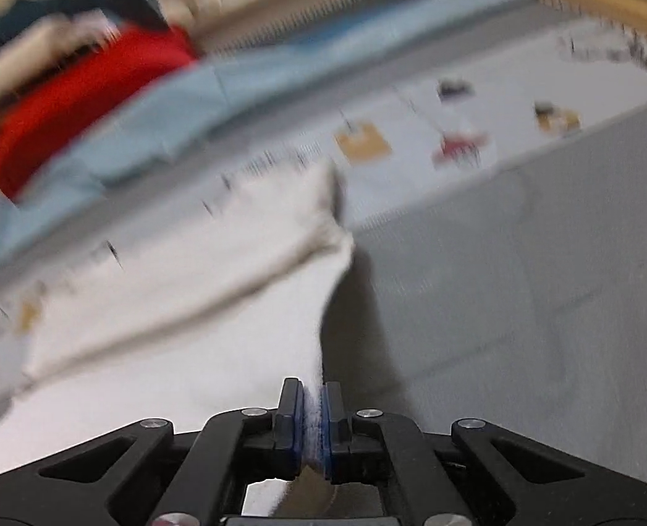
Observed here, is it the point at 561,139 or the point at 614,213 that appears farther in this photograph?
the point at 561,139

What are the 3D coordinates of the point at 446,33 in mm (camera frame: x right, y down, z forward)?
(251, -470, 839)

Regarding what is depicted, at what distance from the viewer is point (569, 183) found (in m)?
0.421

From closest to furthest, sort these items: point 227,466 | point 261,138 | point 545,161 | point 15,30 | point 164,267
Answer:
point 227,466 → point 545,161 → point 164,267 → point 261,138 → point 15,30

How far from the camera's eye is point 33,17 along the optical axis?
0.910m

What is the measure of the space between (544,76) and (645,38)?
0.237m

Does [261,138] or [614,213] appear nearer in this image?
[614,213]

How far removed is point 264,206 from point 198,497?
552mm

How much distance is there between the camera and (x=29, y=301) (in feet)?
2.344

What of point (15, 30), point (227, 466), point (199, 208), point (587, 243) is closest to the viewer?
point (227, 466)

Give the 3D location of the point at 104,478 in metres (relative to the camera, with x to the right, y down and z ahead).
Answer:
(-0.036, 0.035, 0.064)

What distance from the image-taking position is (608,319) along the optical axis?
30.4 centimetres

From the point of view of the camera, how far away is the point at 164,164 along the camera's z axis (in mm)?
882

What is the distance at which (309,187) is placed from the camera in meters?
0.573

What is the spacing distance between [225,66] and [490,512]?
3.098 ft

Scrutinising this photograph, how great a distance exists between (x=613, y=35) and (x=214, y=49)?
3.758 feet

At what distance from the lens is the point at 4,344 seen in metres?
0.651

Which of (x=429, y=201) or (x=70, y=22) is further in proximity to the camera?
(x=70, y=22)

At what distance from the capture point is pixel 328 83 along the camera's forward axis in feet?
2.771

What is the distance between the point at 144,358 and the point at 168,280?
0.406 ft

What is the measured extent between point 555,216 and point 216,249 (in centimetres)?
39.7

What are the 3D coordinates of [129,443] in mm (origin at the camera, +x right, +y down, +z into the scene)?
(-38, 35, 80)

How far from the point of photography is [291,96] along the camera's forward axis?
0.856m
